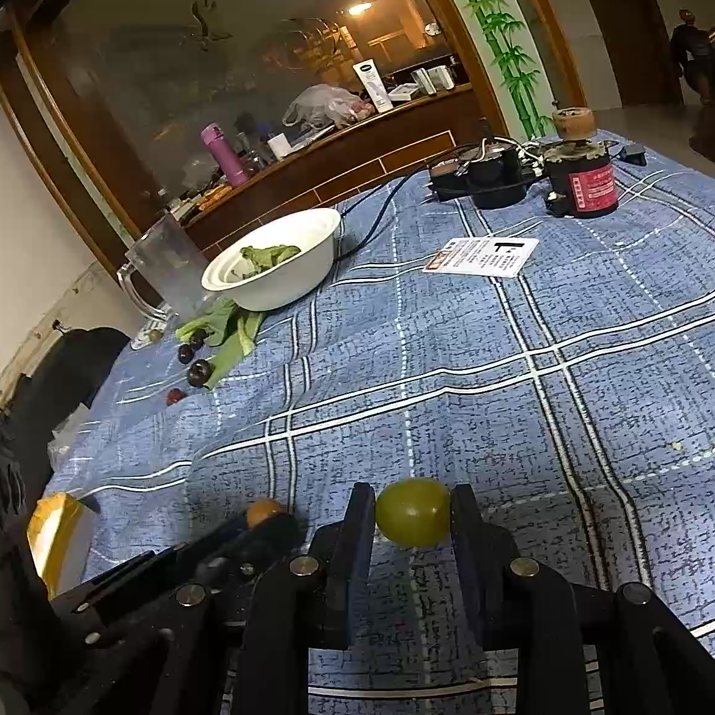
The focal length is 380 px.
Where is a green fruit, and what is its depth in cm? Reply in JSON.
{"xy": [412, 511], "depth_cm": 11.4}
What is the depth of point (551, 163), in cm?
24.1
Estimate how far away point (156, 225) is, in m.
0.349
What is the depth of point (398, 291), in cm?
28.3
